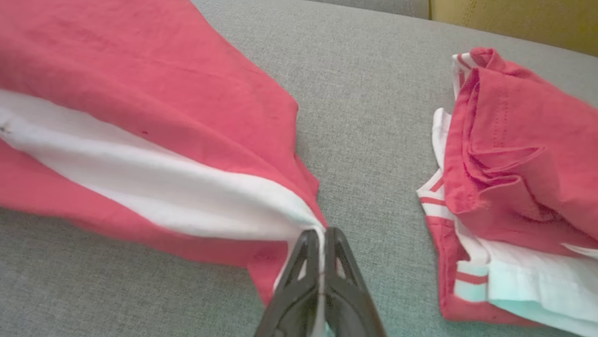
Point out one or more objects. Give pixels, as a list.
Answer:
- cloth [97,63]

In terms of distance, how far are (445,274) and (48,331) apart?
182 mm

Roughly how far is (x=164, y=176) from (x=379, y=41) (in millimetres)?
243

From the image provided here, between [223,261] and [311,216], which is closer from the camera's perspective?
[311,216]

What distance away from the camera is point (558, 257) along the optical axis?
138 mm

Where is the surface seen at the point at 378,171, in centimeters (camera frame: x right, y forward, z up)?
(4.7, 18.8, -0.2)

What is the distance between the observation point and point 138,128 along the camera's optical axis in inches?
5.15

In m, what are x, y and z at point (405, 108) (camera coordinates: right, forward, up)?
(0.075, 0.227, 0.042)

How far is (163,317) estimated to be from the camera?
0.14 metres

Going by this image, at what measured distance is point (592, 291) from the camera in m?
0.13

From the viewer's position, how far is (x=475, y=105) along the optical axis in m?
0.19

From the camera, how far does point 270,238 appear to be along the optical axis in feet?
0.37

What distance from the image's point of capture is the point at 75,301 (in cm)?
14.2

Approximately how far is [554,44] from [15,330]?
2.076 ft

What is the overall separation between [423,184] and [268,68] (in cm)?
14.5

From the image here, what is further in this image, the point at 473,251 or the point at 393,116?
the point at 393,116

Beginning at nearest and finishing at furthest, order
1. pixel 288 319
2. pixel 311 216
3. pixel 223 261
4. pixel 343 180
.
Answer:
pixel 288 319 < pixel 311 216 < pixel 223 261 < pixel 343 180

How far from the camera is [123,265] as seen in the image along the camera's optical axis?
0.497 feet
